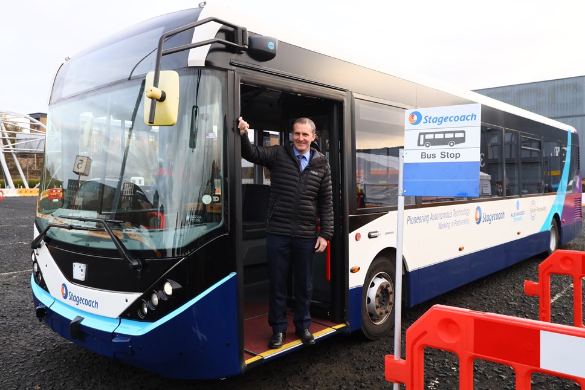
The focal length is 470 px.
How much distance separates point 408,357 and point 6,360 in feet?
11.5

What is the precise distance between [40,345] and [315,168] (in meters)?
3.17

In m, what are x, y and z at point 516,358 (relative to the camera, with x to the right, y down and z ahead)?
(1.18, 0.86, 2.45)

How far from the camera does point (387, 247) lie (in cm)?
468

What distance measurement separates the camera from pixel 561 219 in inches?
381

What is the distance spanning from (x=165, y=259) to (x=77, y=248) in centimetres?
88

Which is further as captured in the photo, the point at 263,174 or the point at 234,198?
the point at 263,174

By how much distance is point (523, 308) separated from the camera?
5.84 meters

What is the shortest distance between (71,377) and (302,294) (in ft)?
6.50

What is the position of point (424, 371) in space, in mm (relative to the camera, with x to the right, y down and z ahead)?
(1120, 1497, 3951)

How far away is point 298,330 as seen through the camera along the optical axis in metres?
3.78

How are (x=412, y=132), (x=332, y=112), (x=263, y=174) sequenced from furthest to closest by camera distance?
1. (x=263, y=174)
2. (x=332, y=112)
3. (x=412, y=132)

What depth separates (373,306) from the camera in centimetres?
455

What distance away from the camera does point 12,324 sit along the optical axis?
5070mm

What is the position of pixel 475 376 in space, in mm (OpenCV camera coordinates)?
(1534, 1521, 3908)

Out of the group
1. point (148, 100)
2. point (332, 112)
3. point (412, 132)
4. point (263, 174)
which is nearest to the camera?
point (148, 100)

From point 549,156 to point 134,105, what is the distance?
8.23 m

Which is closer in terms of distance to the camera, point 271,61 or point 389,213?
point 271,61

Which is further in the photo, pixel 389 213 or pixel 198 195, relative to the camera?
pixel 389 213

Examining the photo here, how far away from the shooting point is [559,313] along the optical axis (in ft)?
18.3

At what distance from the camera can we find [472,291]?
6.79 meters

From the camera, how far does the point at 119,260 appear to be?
10.3ft

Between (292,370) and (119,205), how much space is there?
199 cm
